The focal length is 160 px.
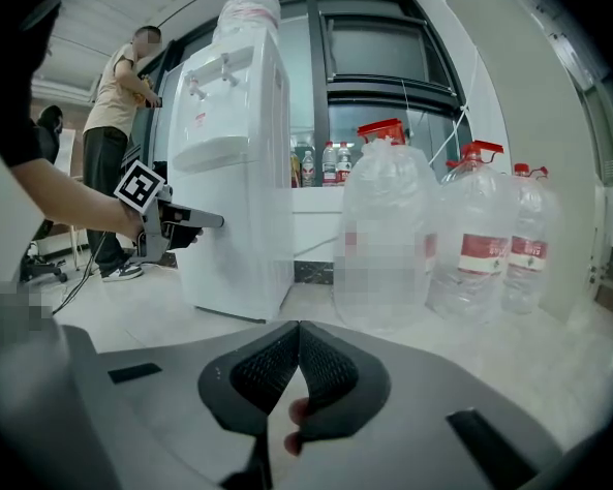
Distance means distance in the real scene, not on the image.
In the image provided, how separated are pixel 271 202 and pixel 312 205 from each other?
9.26 inches

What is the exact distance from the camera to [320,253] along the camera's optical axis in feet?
1.96

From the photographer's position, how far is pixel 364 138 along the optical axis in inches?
12.85

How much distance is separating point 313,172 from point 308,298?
1.990 feet

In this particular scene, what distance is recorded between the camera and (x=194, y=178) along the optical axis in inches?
12.26

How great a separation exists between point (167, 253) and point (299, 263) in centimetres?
80.0

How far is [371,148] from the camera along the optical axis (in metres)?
0.32

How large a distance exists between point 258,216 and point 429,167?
1.282ft

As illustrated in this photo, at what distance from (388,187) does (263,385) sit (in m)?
0.34

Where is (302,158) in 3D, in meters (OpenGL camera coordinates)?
(-0.019, 0.459, -0.772)

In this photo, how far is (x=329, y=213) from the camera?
1.859 feet

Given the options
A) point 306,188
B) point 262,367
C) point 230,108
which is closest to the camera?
point 262,367

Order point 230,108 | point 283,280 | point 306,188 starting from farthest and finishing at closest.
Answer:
1. point 306,188
2. point 283,280
3. point 230,108

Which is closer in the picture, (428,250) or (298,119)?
(428,250)

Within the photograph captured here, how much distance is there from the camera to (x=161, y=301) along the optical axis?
447 millimetres

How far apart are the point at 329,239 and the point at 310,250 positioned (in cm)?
8.3

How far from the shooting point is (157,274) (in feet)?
2.17

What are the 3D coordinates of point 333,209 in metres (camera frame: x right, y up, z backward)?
(0.098, 0.130, -0.562)

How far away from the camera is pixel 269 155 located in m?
0.33

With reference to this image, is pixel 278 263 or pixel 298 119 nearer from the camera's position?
pixel 278 263

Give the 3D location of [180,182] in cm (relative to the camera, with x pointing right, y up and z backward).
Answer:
(-32.3, 16.3, -31.9)

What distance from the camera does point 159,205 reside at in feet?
0.68

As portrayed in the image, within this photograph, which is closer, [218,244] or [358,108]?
[218,244]
